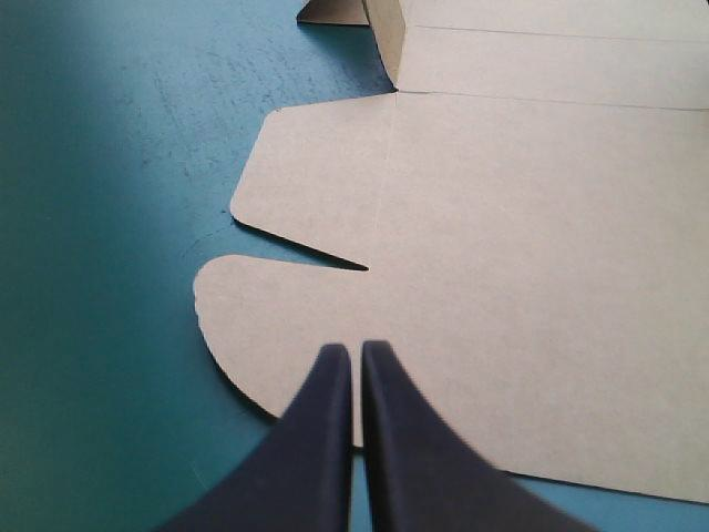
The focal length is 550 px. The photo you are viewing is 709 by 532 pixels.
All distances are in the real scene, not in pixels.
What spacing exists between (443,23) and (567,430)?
35.7 cm

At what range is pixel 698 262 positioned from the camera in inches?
12.35

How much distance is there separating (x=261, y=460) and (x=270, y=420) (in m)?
0.188

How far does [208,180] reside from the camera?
354mm

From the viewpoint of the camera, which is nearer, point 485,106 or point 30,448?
point 30,448

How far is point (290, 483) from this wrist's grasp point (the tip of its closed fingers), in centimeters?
5.3

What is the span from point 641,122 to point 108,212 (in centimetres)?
36.6

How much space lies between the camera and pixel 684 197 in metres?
0.347

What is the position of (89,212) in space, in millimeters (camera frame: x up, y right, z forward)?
(16, -157, 333)

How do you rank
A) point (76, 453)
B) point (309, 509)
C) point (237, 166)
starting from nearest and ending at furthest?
1. point (309, 509)
2. point (76, 453)
3. point (237, 166)

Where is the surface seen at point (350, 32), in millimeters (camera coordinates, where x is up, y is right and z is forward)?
(178, 1, 474)

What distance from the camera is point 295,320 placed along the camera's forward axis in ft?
0.941

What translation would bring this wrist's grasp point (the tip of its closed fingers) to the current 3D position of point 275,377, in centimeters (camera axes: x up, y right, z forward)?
(-3.6, -3.8, 14.6)

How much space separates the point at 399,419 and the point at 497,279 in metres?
0.233

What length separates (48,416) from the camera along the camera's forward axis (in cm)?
25.3

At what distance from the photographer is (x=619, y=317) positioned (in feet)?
0.954

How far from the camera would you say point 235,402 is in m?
0.259

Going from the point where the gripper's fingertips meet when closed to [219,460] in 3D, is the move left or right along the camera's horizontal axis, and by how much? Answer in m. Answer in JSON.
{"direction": "left", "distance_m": 0.058}

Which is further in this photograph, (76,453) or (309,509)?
(76,453)

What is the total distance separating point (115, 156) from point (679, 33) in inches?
18.45

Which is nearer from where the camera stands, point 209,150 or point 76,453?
point 76,453

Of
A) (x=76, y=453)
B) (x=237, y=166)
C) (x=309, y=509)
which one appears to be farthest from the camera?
(x=237, y=166)

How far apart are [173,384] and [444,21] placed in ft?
1.239

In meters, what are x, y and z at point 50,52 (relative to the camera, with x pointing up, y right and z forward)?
(0.149, -0.239, 0.443)

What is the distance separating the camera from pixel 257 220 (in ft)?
1.085

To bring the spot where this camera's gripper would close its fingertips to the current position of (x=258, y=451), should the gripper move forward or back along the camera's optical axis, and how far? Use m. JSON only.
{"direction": "back", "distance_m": 0.043}

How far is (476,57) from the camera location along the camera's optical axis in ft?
1.473
